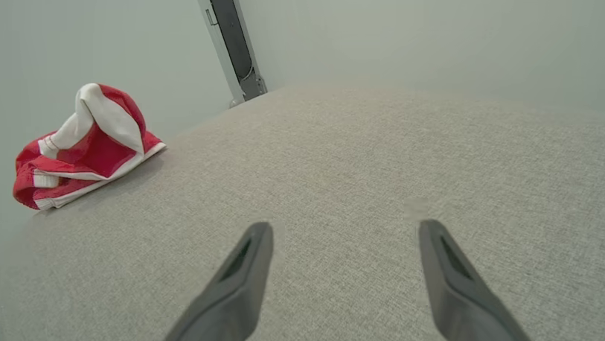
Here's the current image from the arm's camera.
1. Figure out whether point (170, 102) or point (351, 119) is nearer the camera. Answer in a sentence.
That would be point (351, 119).
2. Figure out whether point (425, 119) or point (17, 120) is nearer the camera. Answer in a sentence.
That would be point (425, 119).
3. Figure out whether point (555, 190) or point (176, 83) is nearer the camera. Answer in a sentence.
That would be point (555, 190).
